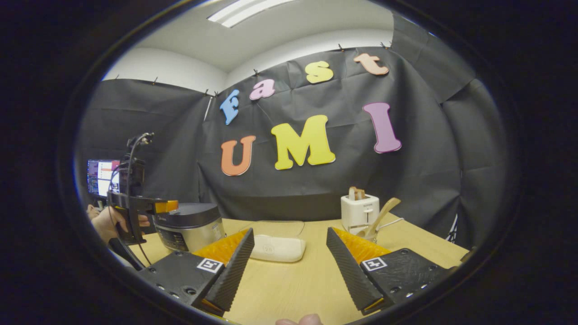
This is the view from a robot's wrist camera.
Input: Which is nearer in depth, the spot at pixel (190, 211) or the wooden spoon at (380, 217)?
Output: wooden spoon at (380, 217)
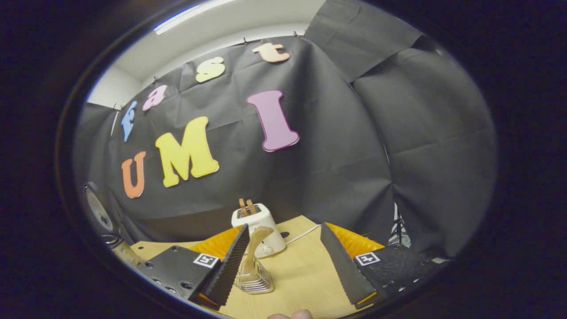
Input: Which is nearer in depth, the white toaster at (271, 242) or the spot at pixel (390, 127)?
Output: white toaster at (271, 242)
